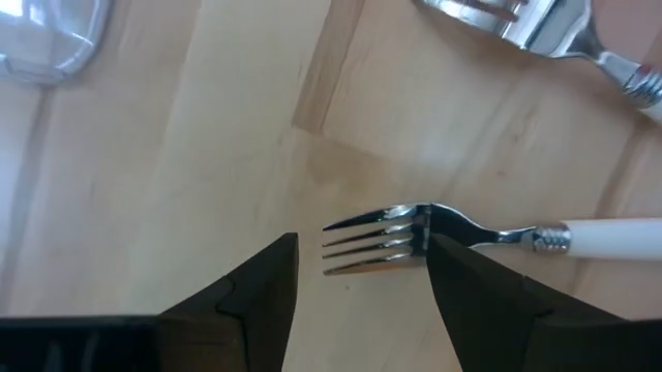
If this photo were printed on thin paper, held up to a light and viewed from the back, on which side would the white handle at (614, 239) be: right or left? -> left
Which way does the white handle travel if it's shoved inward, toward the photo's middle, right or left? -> left
